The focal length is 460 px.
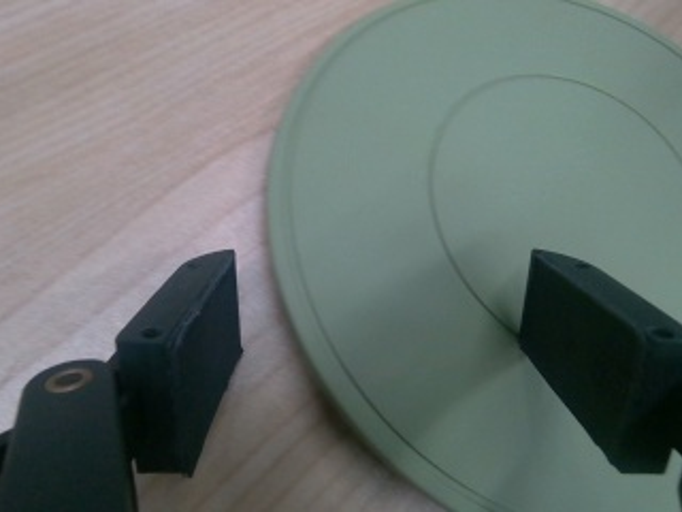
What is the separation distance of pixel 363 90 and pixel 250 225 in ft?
0.139

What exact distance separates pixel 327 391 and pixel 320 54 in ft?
0.289

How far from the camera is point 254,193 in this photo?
0.117 metres

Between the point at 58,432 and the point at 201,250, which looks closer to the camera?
the point at 58,432

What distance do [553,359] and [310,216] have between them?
59 mm

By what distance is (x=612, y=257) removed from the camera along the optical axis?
115 millimetres

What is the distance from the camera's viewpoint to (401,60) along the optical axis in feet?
0.384

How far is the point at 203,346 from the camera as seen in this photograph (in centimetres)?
7.3

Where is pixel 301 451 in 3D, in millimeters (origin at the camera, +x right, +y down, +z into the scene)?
(-9, 43, 102)

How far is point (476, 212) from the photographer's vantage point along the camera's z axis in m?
0.107

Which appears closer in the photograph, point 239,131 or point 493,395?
point 493,395

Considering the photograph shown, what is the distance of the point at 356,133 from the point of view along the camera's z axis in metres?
0.105

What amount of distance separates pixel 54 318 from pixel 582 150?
0.455 ft

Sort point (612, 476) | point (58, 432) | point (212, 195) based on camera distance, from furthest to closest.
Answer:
point (212, 195)
point (612, 476)
point (58, 432)

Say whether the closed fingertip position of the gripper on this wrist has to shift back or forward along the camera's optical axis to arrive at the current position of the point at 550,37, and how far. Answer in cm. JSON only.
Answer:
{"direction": "forward", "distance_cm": 2.5}

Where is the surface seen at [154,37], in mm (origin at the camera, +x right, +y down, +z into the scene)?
(-50, -59, 123)

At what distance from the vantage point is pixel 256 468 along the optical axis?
99 mm

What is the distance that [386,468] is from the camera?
0.348 ft

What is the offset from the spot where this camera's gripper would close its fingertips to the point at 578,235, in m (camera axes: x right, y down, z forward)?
(0.051, -0.013, 0.001)

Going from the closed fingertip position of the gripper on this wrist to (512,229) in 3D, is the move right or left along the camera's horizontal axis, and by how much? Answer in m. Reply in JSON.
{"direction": "right", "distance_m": 0.032}

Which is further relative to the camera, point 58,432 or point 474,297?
point 474,297

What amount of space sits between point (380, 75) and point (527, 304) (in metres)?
0.064

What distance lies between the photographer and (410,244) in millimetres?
99

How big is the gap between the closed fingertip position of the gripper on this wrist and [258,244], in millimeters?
30

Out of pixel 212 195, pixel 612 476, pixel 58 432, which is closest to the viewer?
pixel 58 432

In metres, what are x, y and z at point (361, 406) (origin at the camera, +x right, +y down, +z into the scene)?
(0.004, 0.033, 0.102)

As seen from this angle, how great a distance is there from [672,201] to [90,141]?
16.2cm
